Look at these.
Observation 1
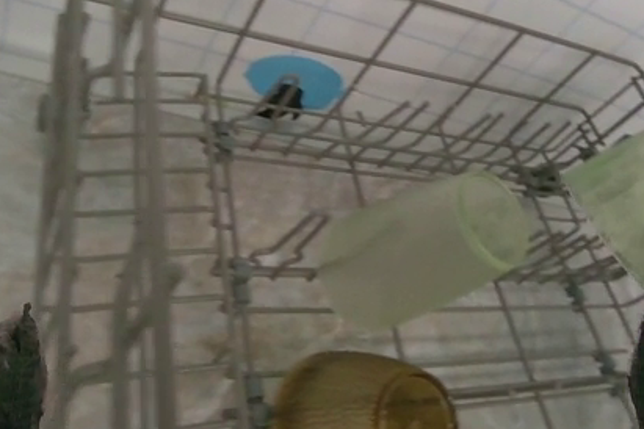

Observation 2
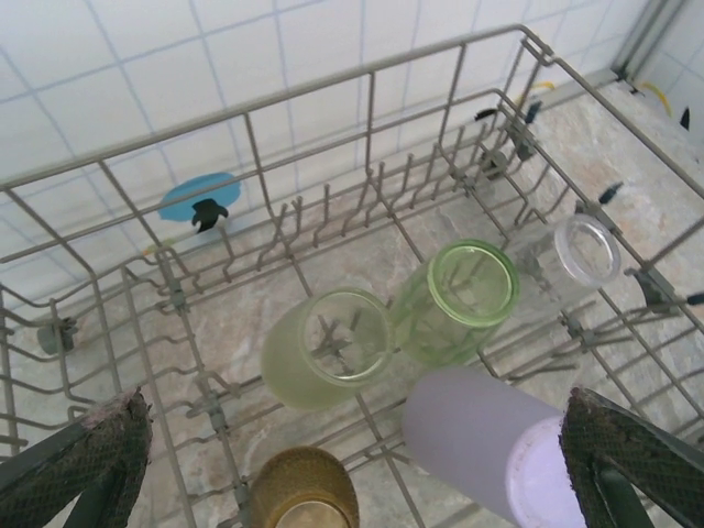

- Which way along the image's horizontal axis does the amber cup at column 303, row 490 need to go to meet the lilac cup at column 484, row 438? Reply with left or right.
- right
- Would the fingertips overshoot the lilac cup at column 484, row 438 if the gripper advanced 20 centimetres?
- yes
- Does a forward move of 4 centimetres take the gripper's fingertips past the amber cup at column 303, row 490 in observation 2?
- no
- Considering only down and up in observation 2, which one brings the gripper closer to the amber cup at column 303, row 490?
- down
